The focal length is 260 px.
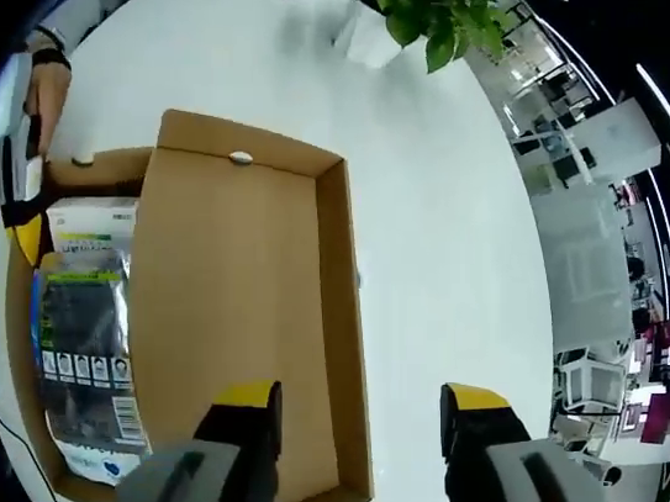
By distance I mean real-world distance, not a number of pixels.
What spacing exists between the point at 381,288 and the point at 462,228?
0.195 m

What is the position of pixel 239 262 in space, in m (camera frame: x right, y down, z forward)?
(-0.069, 0.007, 0.180)

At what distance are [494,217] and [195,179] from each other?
505 millimetres

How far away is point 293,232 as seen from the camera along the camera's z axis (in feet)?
0.697

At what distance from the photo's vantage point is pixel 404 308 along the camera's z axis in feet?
1.009

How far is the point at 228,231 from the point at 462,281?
33.2cm

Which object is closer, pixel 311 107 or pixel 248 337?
pixel 248 337

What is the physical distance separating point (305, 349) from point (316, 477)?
0.403ft

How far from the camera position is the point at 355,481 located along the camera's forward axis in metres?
0.160

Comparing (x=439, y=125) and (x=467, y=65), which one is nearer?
(x=439, y=125)

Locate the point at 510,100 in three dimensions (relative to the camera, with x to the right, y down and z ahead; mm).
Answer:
(2935, -2675, 3172)

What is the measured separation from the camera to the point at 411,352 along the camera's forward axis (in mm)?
295

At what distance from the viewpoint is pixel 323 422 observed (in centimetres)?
18.4

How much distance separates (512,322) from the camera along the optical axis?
0.398 m

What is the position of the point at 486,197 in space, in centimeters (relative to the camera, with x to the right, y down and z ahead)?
(30.3, -11.2, 45.5)

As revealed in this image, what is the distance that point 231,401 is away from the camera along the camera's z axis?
8.1 centimetres

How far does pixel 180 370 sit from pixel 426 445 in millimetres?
322

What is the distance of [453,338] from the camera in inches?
12.91

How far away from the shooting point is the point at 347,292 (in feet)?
0.646

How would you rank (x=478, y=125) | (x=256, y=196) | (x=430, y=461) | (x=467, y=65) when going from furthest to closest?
(x=467, y=65)
(x=478, y=125)
(x=430, y=461)
(x=256, y=196)

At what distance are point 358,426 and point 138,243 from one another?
208 millimetres

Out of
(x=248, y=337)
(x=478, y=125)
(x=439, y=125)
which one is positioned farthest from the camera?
(x=478, y=125)
